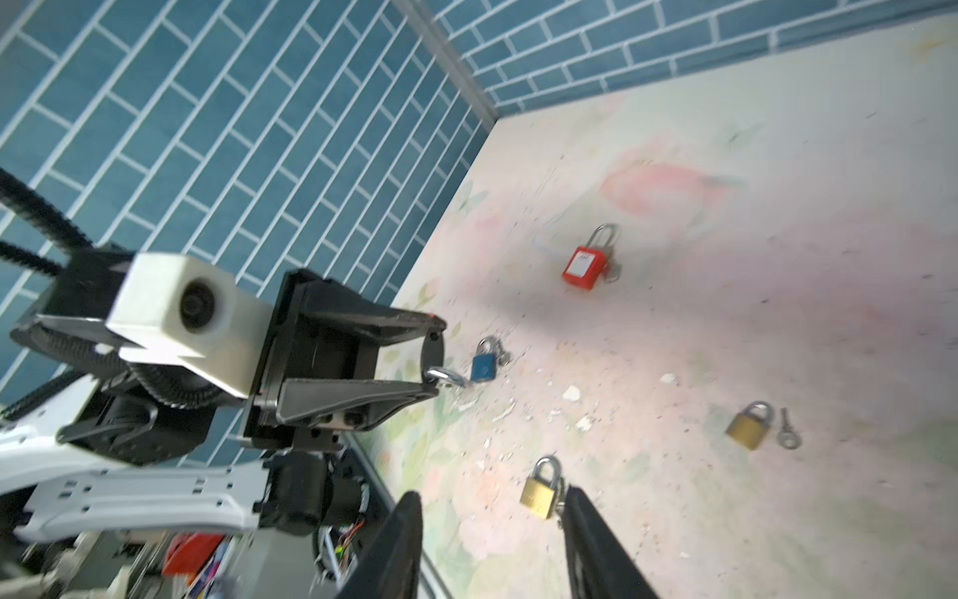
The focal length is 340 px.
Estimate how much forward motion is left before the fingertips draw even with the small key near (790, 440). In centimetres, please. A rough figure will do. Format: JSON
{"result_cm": 13}
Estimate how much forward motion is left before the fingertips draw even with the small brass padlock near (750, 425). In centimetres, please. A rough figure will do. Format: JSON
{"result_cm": 14}
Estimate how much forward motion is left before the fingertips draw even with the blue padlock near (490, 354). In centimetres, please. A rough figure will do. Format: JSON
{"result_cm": 34}
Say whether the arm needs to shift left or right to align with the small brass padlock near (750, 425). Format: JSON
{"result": "right"}
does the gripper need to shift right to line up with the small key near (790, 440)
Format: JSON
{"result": true}
